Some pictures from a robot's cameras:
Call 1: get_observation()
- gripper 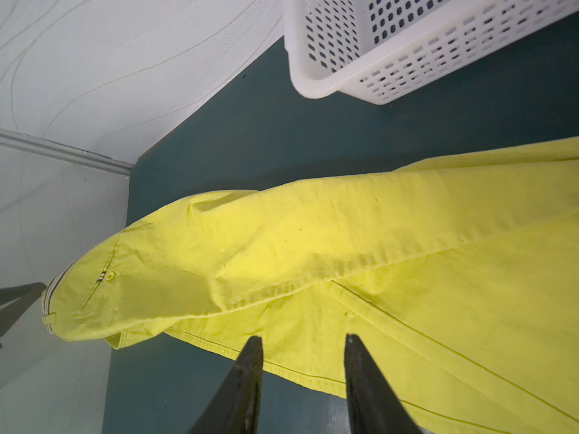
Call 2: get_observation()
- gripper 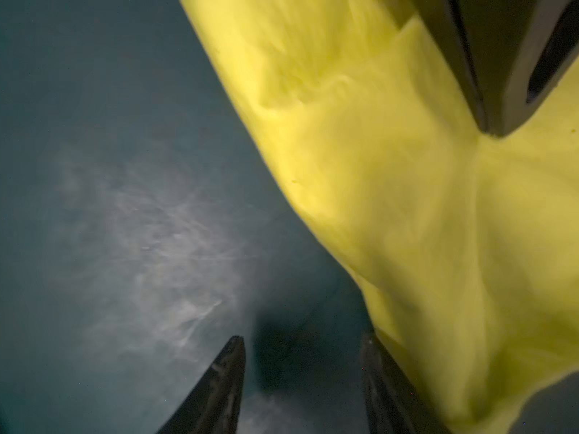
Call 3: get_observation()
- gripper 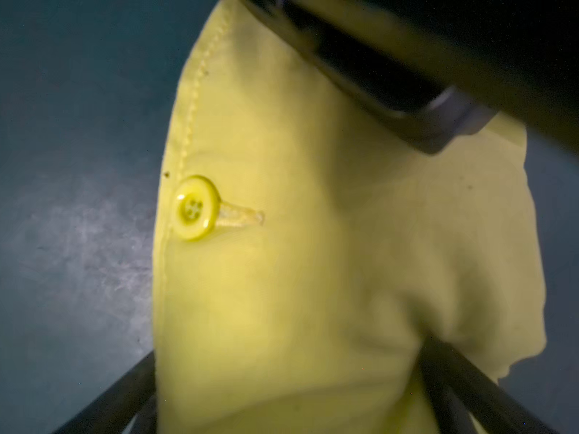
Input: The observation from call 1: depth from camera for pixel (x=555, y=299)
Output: 0.158m
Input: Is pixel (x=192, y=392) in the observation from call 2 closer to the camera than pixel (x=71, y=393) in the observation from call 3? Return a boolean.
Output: true
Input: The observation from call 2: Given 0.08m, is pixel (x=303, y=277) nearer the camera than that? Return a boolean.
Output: false
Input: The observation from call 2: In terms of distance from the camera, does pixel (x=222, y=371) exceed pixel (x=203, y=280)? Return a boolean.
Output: false
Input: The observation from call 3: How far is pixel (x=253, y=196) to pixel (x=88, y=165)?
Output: 0.071m
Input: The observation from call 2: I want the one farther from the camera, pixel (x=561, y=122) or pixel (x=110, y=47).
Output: pixel (x=110, y=47)
